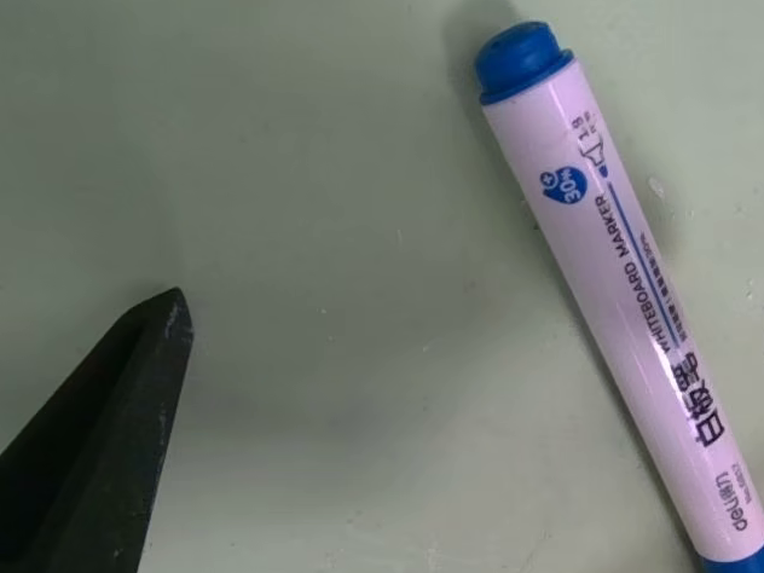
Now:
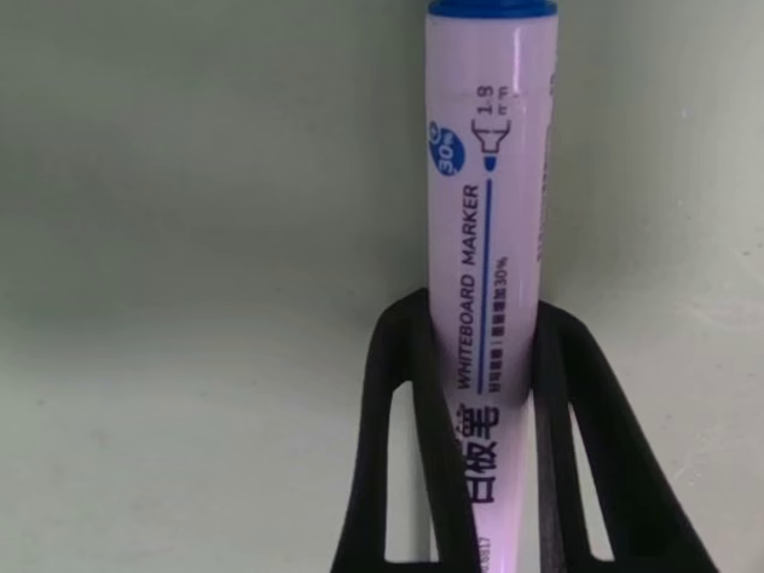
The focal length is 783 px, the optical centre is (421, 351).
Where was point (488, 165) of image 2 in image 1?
moved
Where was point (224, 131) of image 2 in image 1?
out of view
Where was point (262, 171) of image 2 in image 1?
out of view
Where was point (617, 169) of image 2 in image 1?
[212, 479]
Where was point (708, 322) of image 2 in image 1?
out of view
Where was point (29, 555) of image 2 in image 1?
out of view
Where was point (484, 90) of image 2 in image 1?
moved
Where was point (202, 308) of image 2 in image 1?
out of view
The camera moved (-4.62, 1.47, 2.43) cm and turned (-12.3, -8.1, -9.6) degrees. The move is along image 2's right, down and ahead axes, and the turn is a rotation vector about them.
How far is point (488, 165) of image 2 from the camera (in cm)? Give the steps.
Same point in image 1: it moved, so can't triangulate
Estimated depth ≈ 12.1 cm
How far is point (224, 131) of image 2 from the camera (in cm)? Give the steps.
Same point in image 1: out of view, so can't triangulate
Estimated depth ≈ 10.9 cm
